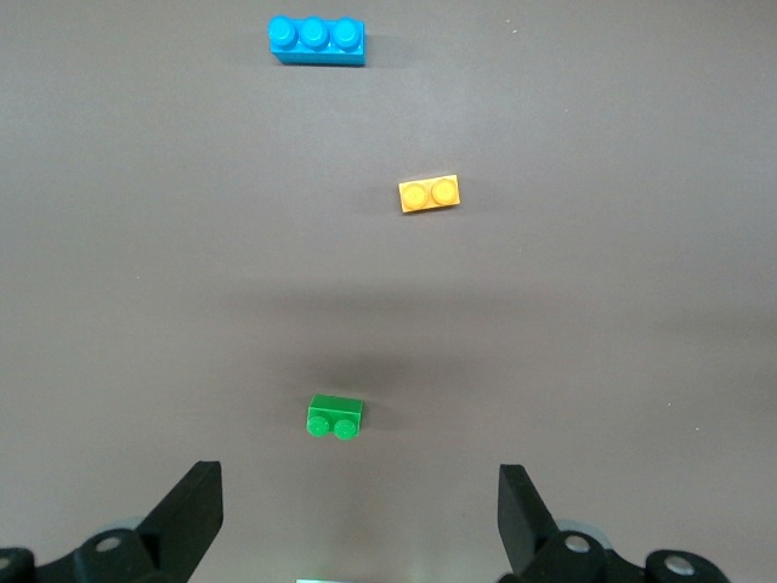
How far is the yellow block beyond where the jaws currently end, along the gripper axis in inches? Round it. 14in
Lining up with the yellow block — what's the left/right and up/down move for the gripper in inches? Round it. 2in to the right, then 6in up
